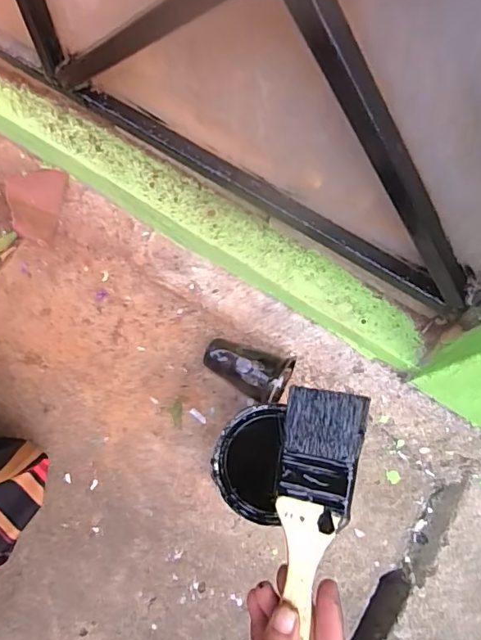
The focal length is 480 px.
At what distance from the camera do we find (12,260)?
0.586 m

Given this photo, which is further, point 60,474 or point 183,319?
point 183,319

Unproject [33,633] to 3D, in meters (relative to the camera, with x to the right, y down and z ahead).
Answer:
(-0.210, 0.319, 0.459)

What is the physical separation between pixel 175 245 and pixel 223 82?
21.8cm

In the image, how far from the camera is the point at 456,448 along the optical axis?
1.740ft

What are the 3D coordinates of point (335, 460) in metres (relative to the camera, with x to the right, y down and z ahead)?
(0.055, 0.083, 0.276)

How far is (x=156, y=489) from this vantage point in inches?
20.14

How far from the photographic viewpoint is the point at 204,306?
0.572 meters

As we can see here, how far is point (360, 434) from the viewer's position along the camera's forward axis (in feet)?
0.912

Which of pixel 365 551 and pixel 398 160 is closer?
pixel 398 160

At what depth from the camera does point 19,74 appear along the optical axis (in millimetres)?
573

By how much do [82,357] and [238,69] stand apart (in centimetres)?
34.0

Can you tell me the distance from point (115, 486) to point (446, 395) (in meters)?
0.367

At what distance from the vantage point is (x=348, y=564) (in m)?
0.496

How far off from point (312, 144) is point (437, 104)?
0.351ft

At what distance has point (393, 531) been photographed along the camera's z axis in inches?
20.10

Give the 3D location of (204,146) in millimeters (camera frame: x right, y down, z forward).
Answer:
(-36, -166, 486)

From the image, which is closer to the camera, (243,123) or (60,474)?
(243,123)

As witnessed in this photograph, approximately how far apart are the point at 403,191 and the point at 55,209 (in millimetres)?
426

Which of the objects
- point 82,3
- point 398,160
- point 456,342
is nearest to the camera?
point 398,160

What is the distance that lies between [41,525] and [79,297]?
25.9 cm

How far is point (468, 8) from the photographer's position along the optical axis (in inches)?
11.03

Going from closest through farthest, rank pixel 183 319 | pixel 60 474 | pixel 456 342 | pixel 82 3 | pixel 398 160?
pixel 398 160, pixel 82 3, pixel 456 342, pixel 60 474, pixel 183 319
